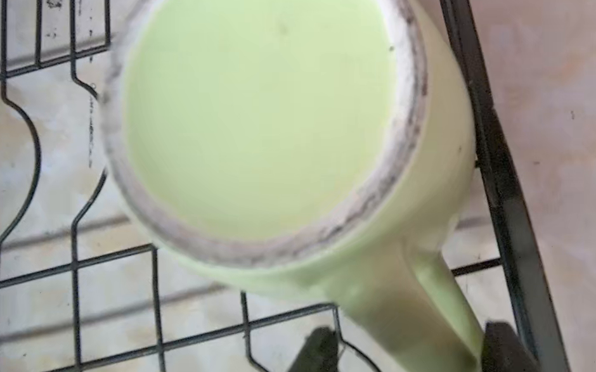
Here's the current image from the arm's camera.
Point column 23, row 118 — depth? Answer: Roughly 0.253 m from the viewpoint.
Is point column 593, row 18 further away from the camera than point column 194, row 243? Answer: Yes.
how about point column 278, row 41, is it farther than 0.1 m from the camera Answer: No.
Point column 316, row 38 closer than 0.06 m to the lens? Answer: No.
Distance of point column 364, row 121 from the lens? Answer: It's about 0.073 m away.
Checking: how far is point column 259, row 173 from my camera right now? Answer: 0.080 m or so.
Determine the distance from point column 364, row 121 to point column 316, row 38. Answer: Looks like 0.018 m.
